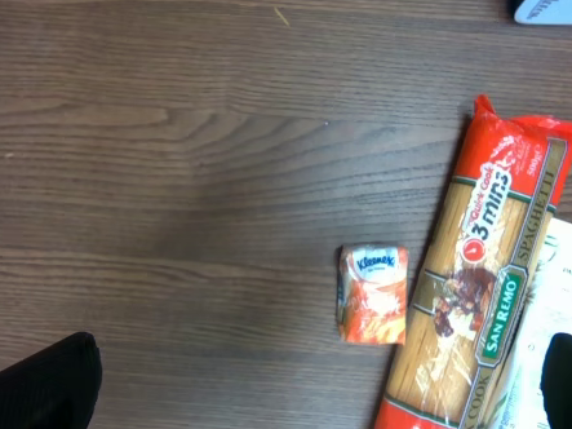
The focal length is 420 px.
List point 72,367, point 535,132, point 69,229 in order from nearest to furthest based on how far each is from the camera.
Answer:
point 72,367 < point 535,132 < point 69,229

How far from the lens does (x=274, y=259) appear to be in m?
0.351

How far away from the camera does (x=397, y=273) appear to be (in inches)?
12.44

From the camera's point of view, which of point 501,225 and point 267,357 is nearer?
point 501,225

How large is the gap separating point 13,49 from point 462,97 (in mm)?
373

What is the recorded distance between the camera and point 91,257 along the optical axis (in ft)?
1.179

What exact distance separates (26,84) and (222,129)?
166mm

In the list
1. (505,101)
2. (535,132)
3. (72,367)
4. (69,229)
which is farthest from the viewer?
(69,229)

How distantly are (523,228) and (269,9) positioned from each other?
0.266 metres

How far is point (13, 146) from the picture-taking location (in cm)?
35.9

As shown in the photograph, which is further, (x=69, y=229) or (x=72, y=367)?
(x=69, y=229)

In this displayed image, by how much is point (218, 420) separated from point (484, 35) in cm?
39.2

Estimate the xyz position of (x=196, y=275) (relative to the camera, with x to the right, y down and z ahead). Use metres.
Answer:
(-0.073, 0.051, 0.355)

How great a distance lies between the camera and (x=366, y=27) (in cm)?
34.0

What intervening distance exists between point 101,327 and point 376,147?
274 mm

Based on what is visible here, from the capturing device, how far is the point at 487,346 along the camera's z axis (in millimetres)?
309

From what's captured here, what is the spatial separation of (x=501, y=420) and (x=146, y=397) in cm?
28.7

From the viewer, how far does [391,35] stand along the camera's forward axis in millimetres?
339

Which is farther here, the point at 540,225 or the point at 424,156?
the point at 424,156

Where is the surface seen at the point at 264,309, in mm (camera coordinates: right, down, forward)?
(-18, 79, 353)

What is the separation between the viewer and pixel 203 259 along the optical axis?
354mm

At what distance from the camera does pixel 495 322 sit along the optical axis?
308 millimetres

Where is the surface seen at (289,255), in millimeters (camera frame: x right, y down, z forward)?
(4, 34, 350)
